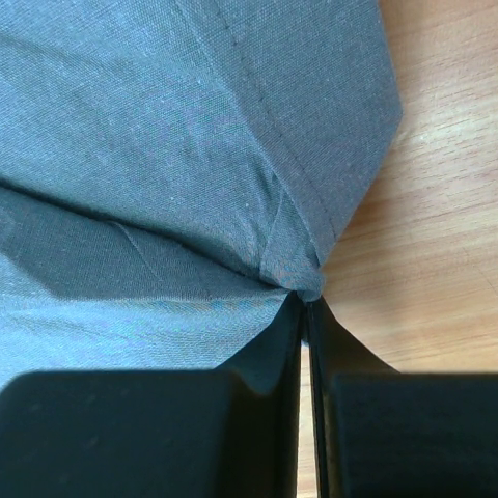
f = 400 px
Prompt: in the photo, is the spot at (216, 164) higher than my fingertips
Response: Yes.

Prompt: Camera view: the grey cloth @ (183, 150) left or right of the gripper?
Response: left

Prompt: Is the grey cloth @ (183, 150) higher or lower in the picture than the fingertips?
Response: The grey cloth @ (183, 150) is higher in the picture.

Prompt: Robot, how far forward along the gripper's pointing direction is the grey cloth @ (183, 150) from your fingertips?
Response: 1.0 inches along the approach axis.

